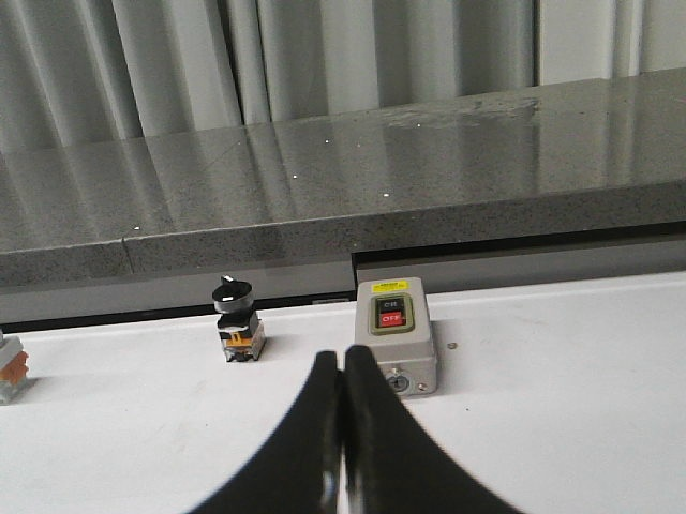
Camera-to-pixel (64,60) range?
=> Approximately 1089 mm.
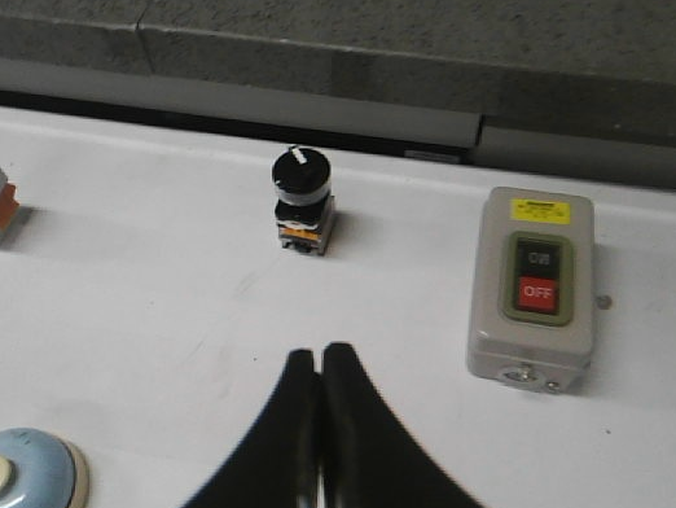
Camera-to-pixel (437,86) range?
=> Approximately 384 mm.
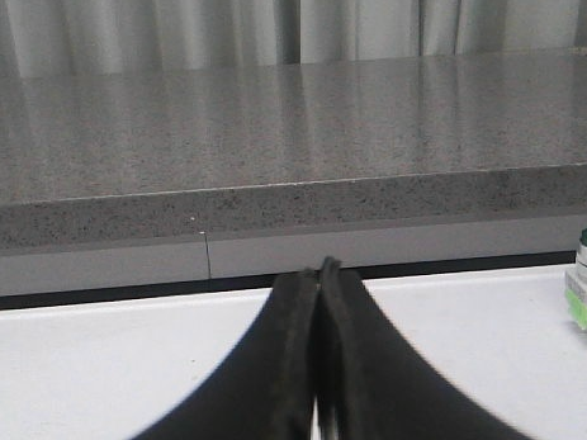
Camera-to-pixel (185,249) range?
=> Approximately 548 mm.
